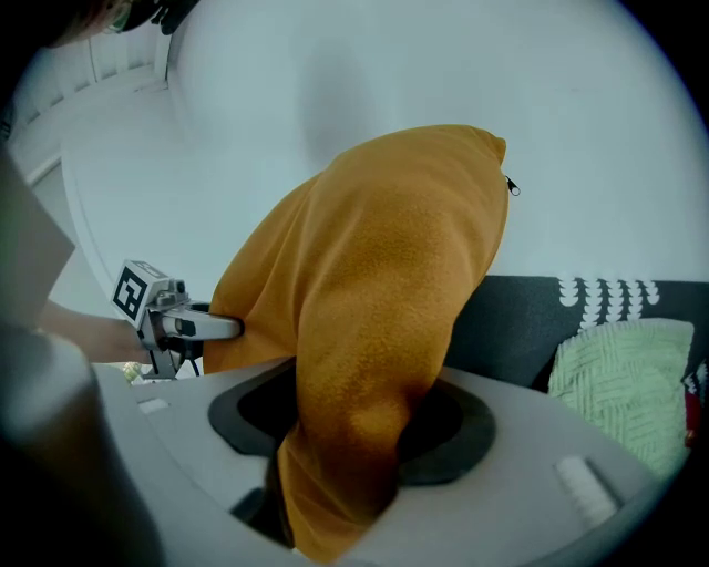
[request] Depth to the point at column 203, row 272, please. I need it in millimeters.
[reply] 1087 millimeters
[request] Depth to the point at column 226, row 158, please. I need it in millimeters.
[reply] 698 millimeters
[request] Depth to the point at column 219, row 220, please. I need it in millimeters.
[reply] 1073 millimeters
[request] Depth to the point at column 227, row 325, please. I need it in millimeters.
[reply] 181 millimeters
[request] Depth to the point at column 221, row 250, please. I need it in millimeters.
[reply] 1185 millimeters
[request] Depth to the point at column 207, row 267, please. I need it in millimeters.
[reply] 1111 millimeters
